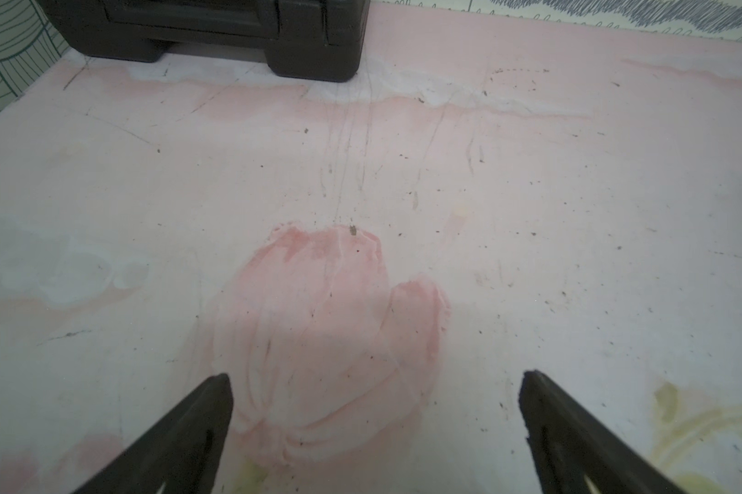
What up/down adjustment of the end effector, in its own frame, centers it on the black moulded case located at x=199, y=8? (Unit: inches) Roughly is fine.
up 4 inches
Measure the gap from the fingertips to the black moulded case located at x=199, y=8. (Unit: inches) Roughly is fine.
10 inches
